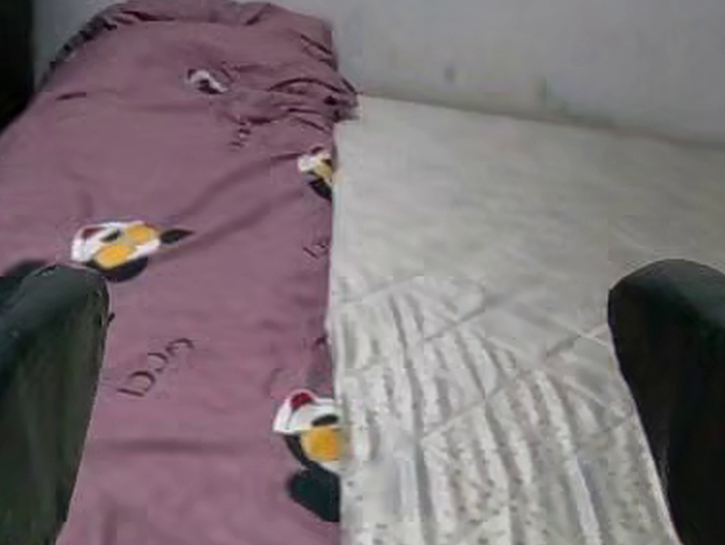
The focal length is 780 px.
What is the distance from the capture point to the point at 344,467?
0.644 meters

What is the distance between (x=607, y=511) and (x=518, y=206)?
22.31 inches

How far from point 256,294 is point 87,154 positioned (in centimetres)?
35.5

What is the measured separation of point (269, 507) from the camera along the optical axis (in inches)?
22.29

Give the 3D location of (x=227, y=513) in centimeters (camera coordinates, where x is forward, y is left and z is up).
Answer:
(55.2, 9.6, -16.9)

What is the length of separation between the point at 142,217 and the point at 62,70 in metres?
0.446

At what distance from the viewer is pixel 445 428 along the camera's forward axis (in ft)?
2.325

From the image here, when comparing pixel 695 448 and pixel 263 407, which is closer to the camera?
pixel 695 448

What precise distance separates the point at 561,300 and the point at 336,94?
54.4 cm

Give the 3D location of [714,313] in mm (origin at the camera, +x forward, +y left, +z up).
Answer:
(85, -37, -4)

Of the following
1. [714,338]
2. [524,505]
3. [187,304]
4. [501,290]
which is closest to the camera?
[714,338]

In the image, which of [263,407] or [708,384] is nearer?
[708,384]

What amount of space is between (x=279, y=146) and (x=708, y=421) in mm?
1031

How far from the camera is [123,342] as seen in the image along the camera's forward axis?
0.694 meters

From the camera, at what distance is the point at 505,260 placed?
0.993 meters

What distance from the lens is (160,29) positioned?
1.265 m

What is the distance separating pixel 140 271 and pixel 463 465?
0.372 metres

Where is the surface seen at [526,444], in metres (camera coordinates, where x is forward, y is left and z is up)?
(0.711, -0.144, -0.151)

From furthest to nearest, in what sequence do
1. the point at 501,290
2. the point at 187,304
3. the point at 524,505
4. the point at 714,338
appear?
the point at 501,290 → the point at 187,304 → the point at 524,505 → the point at 714,338

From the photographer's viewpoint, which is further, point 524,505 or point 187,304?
point 187,304

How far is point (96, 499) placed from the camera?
540mm

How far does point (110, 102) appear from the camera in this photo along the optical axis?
1088 mm

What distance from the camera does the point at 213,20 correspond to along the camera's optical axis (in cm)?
131.2
